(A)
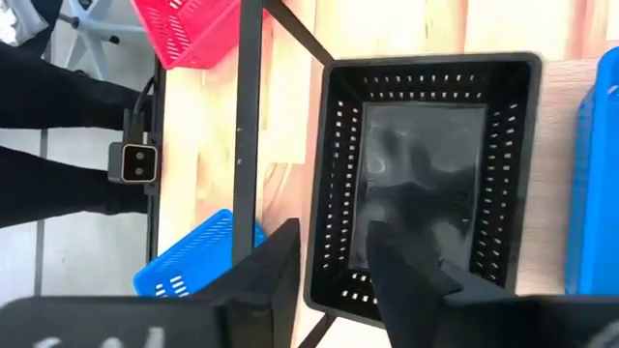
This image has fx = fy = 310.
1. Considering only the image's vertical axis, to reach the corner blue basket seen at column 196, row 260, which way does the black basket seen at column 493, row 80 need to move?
down
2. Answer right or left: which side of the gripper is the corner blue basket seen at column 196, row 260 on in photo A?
left
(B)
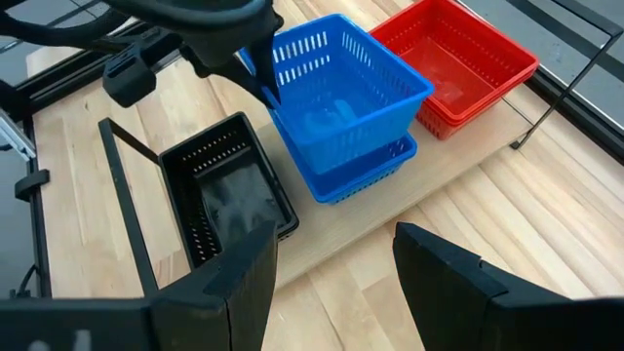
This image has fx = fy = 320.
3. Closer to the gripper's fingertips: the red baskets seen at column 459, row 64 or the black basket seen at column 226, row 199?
the black basket
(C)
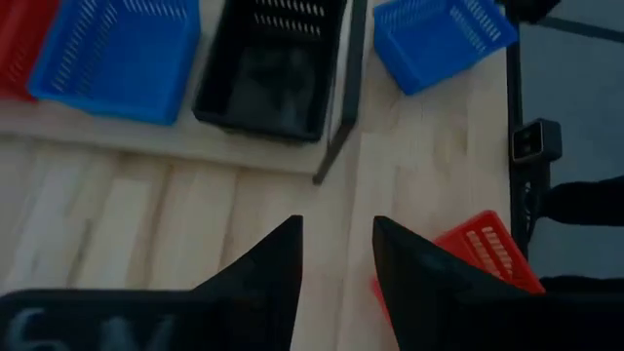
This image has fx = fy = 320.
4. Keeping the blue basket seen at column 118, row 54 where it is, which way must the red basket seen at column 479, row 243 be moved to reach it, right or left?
left
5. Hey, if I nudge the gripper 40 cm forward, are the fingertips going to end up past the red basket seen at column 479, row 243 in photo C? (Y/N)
Y
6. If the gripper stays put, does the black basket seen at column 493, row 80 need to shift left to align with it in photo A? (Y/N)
Y
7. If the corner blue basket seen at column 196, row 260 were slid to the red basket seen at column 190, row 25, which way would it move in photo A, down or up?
up
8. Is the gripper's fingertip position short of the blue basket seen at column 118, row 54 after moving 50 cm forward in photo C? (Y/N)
N
